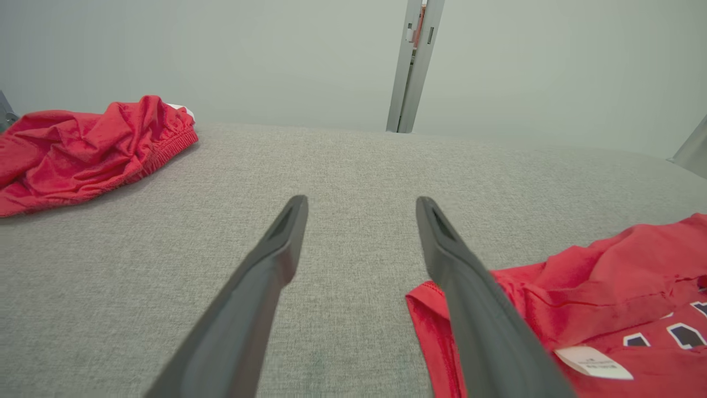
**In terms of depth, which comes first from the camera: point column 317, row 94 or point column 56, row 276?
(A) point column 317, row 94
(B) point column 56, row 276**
(B)

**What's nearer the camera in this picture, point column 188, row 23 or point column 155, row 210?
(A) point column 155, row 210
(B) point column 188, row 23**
(A)

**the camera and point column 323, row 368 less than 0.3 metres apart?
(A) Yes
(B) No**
(A)

